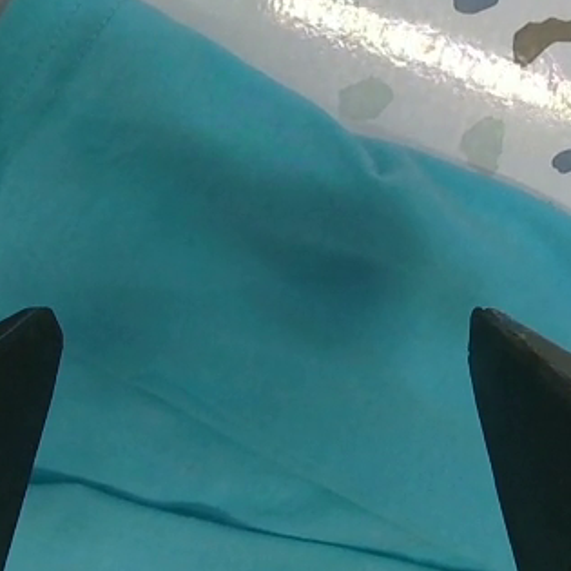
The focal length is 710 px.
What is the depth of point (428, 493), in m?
0.206
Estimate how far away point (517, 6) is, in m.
0.181
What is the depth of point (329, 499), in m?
0.202
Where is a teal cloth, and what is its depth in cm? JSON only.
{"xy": [261, 274], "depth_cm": 18.4}
